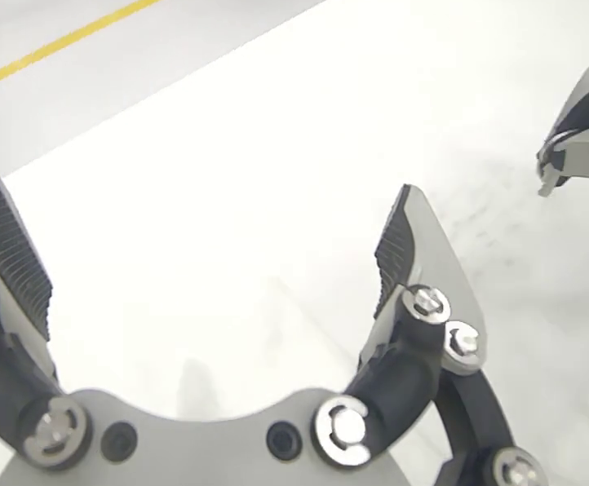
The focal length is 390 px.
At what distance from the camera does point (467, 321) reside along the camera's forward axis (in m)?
0.098

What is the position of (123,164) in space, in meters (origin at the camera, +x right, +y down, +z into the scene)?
(-0.174, -0.078, 0.372)

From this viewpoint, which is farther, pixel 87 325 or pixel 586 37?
pixel 586 37

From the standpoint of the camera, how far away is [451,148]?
38.5cm

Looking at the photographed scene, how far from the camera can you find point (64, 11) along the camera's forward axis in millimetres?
1638

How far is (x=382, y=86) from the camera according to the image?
1.384 ft

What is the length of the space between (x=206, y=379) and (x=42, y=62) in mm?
1786

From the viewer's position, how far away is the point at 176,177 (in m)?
0.366

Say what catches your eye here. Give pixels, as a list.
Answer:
- key (545, 188)

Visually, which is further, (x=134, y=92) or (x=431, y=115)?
(x=134, y=92)

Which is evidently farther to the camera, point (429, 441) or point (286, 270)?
point (286, 270)

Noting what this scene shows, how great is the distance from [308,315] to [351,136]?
182 millimetres

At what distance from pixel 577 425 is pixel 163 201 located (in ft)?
1.115

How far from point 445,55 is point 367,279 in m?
0.288

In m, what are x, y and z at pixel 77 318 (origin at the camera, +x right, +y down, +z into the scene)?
(-0.174, 0.064, 0.302)

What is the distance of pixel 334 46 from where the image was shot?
45.2cm

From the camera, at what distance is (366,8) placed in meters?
0.487

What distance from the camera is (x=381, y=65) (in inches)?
17.21
